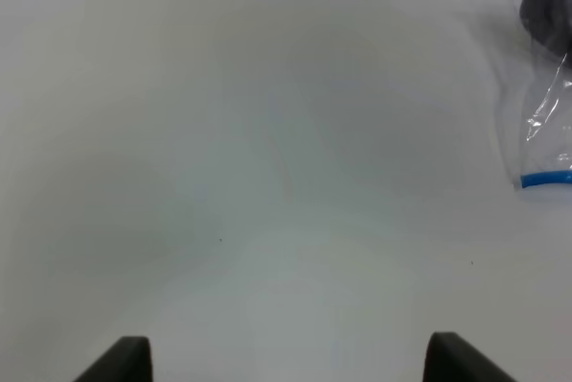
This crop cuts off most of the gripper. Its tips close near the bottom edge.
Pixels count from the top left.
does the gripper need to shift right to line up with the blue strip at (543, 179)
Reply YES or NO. YES
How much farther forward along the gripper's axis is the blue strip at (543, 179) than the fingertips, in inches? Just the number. 12.7
